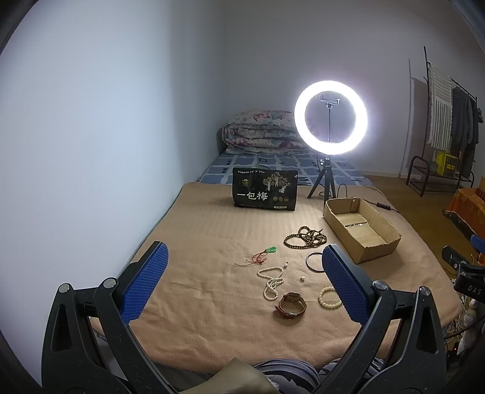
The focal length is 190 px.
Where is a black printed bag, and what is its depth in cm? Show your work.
Position in the image: (256, 188)
Opposite edges: (232, 186), (296, 190)
Size in the image = √((296 − 232)² + (190 − 186)²) = 64 px
Physical size ≈ 23.5 cm
Depth = focal length × physical size / size in the image = 190 × 23.5 / 64 = 69.8 cm
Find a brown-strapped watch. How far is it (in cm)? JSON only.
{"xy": [293, 297], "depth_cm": 34.0}
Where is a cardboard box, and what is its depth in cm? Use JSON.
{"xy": [367, 237], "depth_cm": 49.2}
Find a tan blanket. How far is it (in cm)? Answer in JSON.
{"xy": [206, 313], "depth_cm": 32.3}
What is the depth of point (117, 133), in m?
0.400
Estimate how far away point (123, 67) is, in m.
0.355
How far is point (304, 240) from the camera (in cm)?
52.2
